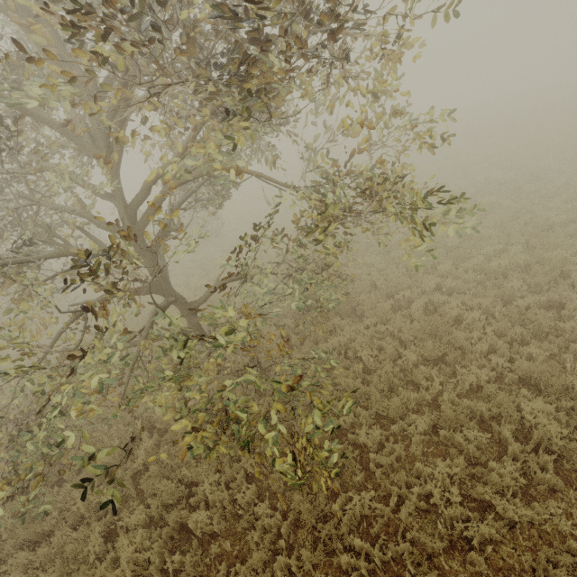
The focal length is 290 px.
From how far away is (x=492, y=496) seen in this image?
15.4 ft

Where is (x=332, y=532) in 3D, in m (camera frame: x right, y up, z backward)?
(0.72, -4.02, -4.76)

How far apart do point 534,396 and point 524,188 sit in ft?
39.1

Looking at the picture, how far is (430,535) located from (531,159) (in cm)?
2076

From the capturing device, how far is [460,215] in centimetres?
442

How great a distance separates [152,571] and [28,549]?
3486mm

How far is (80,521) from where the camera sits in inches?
259

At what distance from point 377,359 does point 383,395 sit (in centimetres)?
118

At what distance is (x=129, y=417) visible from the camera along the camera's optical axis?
27.5 feet

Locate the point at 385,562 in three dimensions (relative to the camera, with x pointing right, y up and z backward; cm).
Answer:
(157, -443, -467)

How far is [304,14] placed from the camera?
3184 millimetres

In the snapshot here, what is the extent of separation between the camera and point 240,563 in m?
5.15

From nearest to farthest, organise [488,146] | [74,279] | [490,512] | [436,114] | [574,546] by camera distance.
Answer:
1. [74,279]
2. [574,546]
3. [490,512]
4. [488,146]
5. [436,114]

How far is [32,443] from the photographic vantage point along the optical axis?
4957 mm

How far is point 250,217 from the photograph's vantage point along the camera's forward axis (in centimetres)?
2206

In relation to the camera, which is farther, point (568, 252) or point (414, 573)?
point (568, 252)

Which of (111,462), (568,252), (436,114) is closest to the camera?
(111,462)

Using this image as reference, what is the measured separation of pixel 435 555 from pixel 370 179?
6330 millimetres

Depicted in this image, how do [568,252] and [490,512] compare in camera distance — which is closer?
[490,512]

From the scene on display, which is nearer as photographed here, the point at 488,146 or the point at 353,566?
the point at 353,566

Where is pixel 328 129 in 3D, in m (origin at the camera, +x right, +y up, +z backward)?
(0.77, 3.05, -5.54)

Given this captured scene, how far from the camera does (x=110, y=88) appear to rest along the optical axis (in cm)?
284
